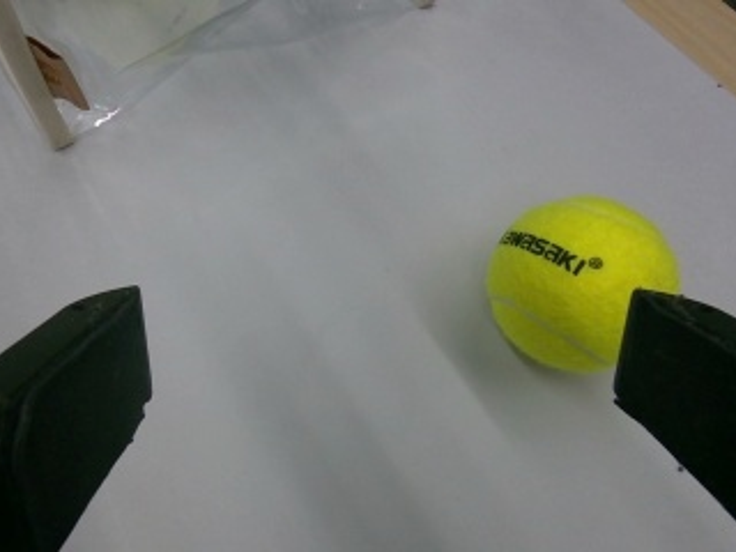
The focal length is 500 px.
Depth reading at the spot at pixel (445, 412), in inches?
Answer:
8.0
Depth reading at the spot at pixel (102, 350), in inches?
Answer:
2.5
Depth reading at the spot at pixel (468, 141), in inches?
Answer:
10.4
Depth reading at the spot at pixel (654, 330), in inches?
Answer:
3.5
